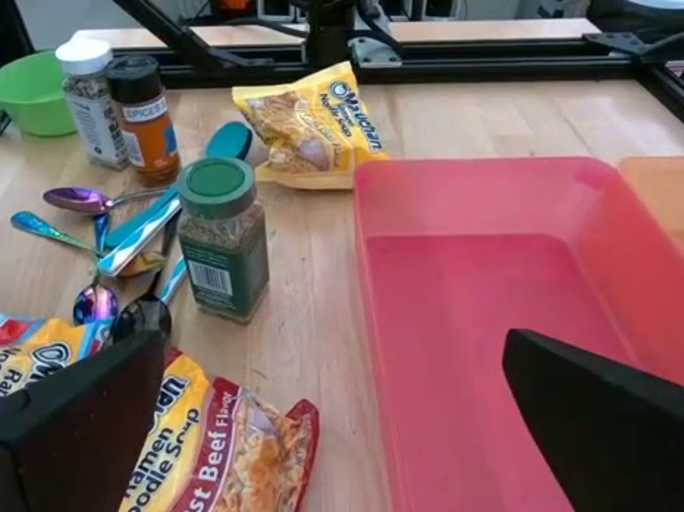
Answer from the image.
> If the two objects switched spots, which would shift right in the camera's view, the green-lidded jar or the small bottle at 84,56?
the small bottle
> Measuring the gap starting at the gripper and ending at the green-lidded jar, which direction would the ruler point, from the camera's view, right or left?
left
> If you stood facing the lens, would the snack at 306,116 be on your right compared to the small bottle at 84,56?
no
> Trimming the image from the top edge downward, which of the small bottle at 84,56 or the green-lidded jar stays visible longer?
the green-lidded jar
